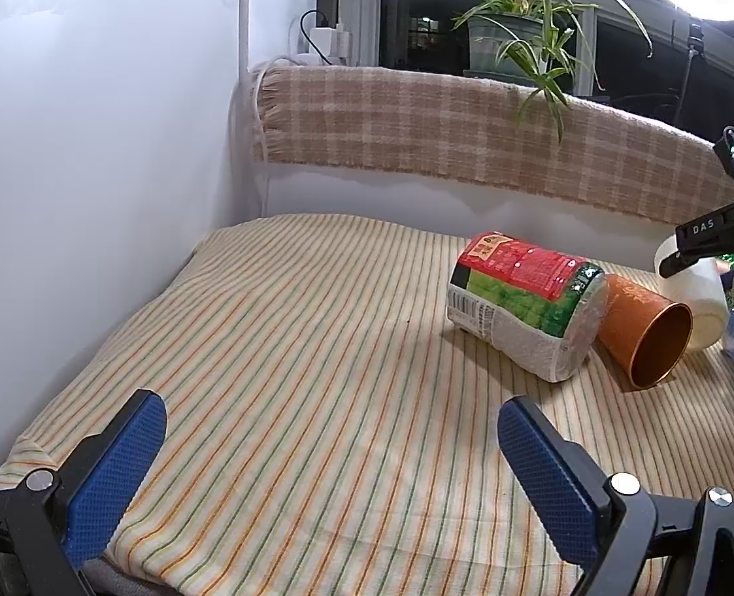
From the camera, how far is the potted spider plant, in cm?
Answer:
46.5 centimeters
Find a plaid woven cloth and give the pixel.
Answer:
457,130
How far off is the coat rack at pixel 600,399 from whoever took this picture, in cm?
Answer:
not found
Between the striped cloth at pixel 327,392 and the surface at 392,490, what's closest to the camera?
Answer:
the surface at 392,490
